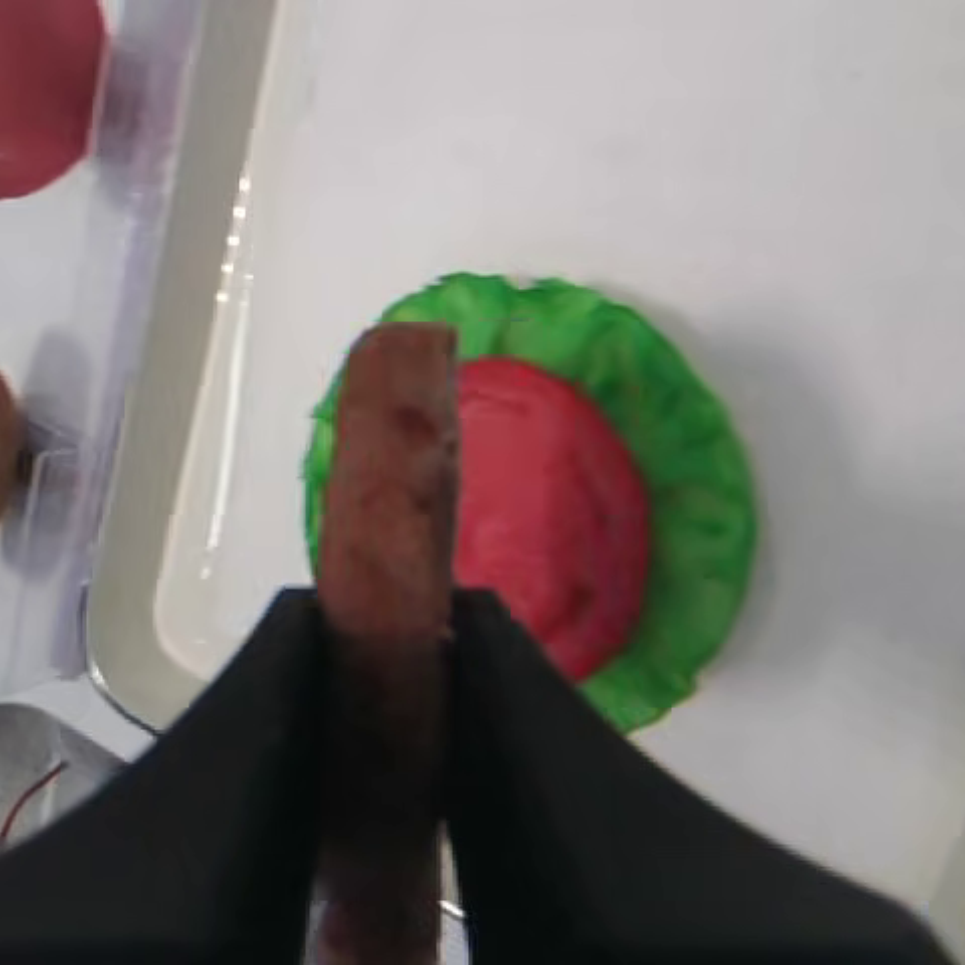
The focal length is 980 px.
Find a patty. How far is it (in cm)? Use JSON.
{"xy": [387, 606], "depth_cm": 10.2}
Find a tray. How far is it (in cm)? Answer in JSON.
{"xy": [191, 505], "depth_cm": 32.9}
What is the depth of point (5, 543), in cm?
36.8
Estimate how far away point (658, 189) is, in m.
0.246
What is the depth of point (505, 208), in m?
0.265
